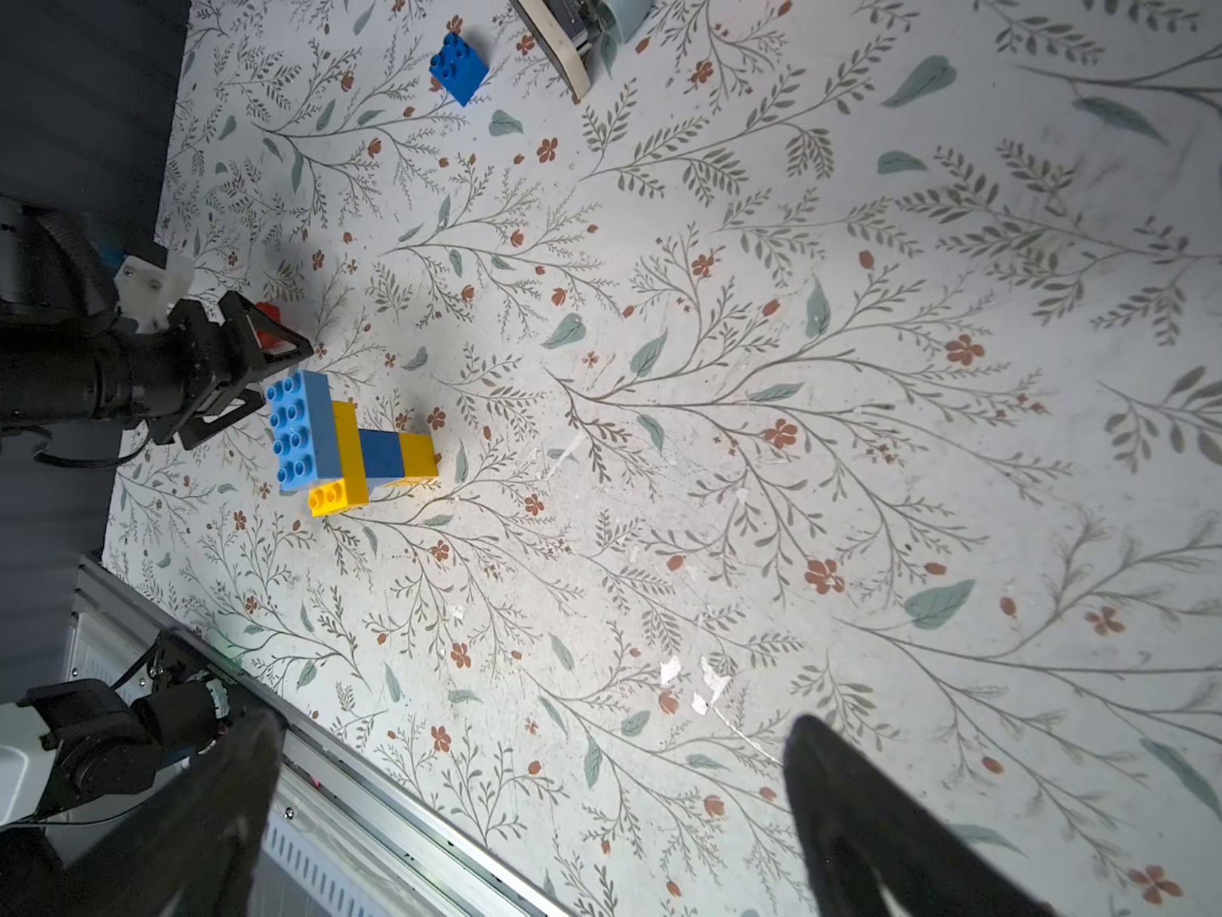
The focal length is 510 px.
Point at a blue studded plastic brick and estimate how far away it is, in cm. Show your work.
Location: (301, 406)
Endpoints: (294, 375), (311, 485)
Apparent span = sqrt((311 - 294)**2 + (485 - 375)**2) = 111 px
Actual span ~ 6.2 cm
Depth = focal length * actual span / apparent span = 510 * 6.2 / 111 = 28.5 cm
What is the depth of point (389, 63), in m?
0.44
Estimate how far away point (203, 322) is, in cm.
36.7
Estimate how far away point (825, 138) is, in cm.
28.9
